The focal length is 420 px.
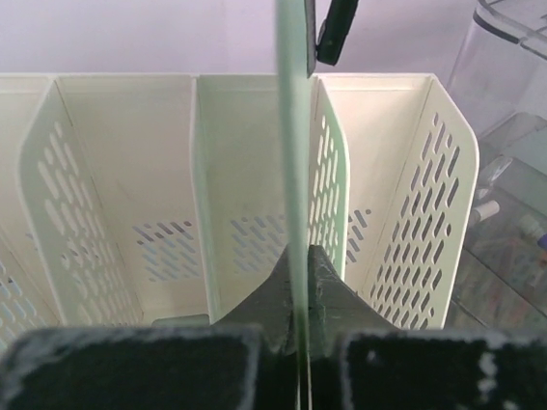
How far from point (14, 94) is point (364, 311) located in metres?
0.258

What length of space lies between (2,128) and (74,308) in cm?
12.1

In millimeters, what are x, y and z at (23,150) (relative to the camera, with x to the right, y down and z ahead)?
(-119, -26, 210)

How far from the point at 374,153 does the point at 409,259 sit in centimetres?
9.4

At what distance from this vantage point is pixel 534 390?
0.096 ft

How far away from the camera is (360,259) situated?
1.349 ft

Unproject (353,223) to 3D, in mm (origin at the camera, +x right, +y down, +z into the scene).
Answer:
(72, 16, 368)

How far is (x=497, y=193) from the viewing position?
0.431 m

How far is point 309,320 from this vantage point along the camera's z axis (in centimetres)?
8.2

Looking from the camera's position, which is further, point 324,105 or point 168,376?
point 324,105

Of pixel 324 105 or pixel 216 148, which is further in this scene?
pixel 216 148

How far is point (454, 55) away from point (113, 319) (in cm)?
48.7

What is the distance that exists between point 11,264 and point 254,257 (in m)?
0.194

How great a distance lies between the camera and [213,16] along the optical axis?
360 millimetres

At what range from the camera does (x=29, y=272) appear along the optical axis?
14.67 inches

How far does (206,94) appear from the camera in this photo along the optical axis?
0.268 meters

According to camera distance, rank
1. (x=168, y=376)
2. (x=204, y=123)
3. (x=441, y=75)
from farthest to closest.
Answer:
1. (x=441, y=75)
2. (x=204, y=123)
3. (x=168, y=376)

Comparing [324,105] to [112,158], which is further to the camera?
[112,158]

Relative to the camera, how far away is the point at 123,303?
14.56 inches

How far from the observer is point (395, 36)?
449mm

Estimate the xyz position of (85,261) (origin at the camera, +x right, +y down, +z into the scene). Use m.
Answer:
(-0.120, 0.037, 0.279)

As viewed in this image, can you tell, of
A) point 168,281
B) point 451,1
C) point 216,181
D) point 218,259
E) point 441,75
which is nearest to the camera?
point 216,181

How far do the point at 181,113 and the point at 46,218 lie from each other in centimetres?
10.2
